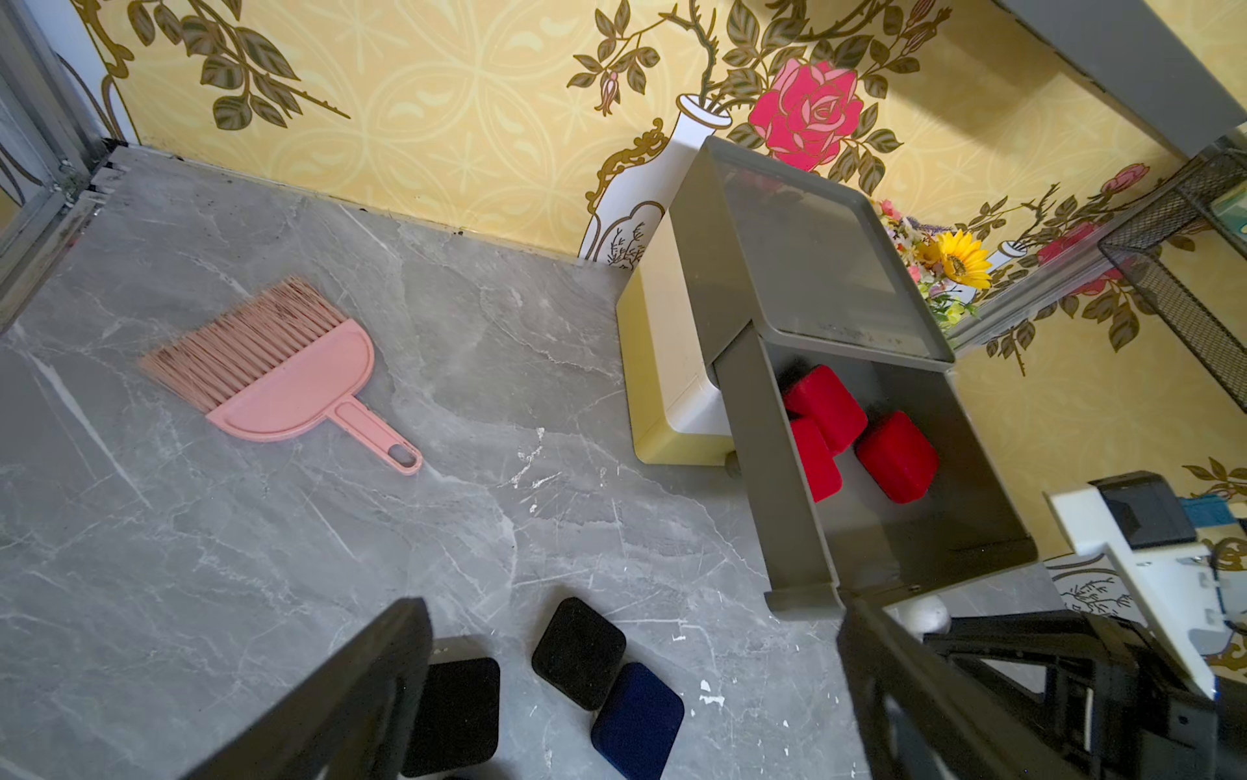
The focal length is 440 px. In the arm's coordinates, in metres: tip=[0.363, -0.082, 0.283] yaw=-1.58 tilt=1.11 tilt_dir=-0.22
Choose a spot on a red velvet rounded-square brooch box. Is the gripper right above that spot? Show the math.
Red velvet rounded-square brooch box: pixel (898, 456)
Where the gripper would land: (476, 670)
Error right in the picture ≈ 0.270 m
Error up in the picture ≈ 0.128 m
Picture right, in the arm's axes = (cos(yaw), sin(yaw)) = (cos(-1.58), sin(-1.58)) = (-0.009, -1.000)
Picture up, in the arm's axes = (-sin(yaw), cos(yaw)) = (1.000, -0.009)
Move = error right × picture right + error up × picture up = 0.270 × (-0.009, -1.000) + 0.128 × (1.000, -0.009) = (0.126, -0.271) m
New position = tip + move = (0.363, -0.082) + (0.126, -0.271) = (0.489, -0.353) m
Length of the move = √(0.126² + (-0.271)²) = 0.299 m
Lined up (within 0.02 m)? 0.299 ≥ 0.02, so no
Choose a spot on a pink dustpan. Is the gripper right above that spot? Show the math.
Pink dustpan: pixel (305, 394)
Where the gripper would land: (476, 670)
Error right in the picture ≈ -0.163 m
Error up in the picture ≈ 0.173 m
Picture right, in the arm's axes = (cos(yaw), sin(yaw)) = (cos(-1.58), sin(-1.58)) = (-0.009, -1.000)
Picture up, in the arm's axes = (-sin(yaw), cos(yaw)) = (1.000, -0.009)
Move = error right × picture right + error up × picture up = -0.163 × (-0.009, -1.000) + 0.173 × (1.000, -0.009) = (0.174, 0.161) m
New position = tip + move = (0.363, -0.082) + (0.174, 0.161) = (0.537, 0.079) m
Length of the move = √(0.174² + 0.161²) = 0.237 m
Lined up (within 0.02 m)? 0.237 ≥ 0.02, so no
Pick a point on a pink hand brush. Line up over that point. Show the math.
Pink hand brush: pixel (270, 369)
Where the gripper would land: (476, 670)
Error right in the picture ≈ -0.191 m
Error up in the picture ≈ 0.186 m
Picture right, in the arm's axes = (cos(yaw), sin(yaw)) = (cos(-1.58), sin(-1.58)) = (-0.009, -1.000)
Picture up, in the arm's axes = (-sin(yaw), cos(yaw)) = (1.000, -0.009)
Move = error right × picture right + error up × picture up = -0.191 × (-0.009, -1.000) + 0.186 × (1.000, -0.009) = (0.188, 0.189) m
New position = tip + move = (0.363, -0.082) + (0.188, 0.189) = (0.551, 0.107) m
Length of the move = √(0.188² + 0.189²) = 0.267 m
Lined up before the move (within 0.02 m)? 0.267 ≥ 0.02, so no
